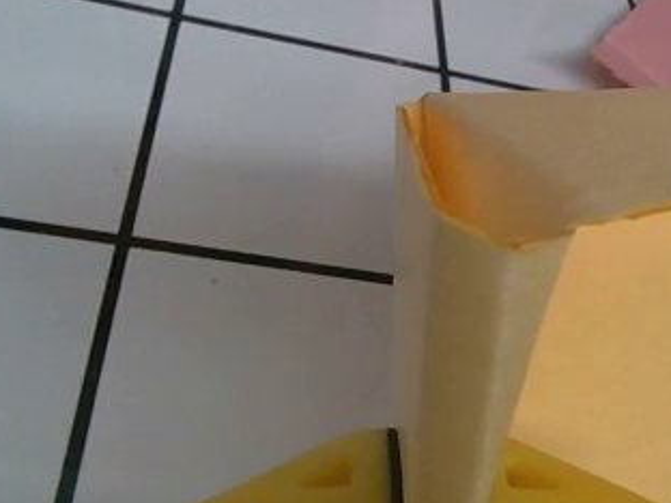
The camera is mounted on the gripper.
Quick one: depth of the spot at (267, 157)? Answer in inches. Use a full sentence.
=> The distance between the lens and the spot at (267, 157) is 10.6 in.
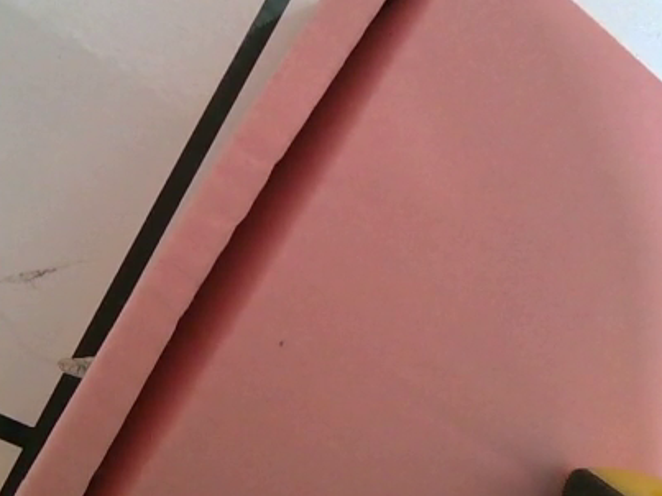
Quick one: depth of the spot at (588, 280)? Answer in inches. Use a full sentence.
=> The distance between the lens and the spot at (588, 280) is 4.5 in.
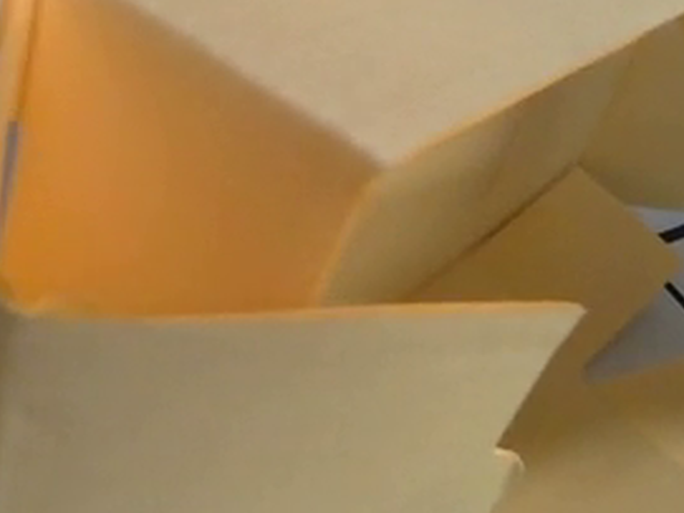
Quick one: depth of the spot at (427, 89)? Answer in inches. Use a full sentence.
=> The distance between the lens and the spot at (427, 89) is 3.3 in.
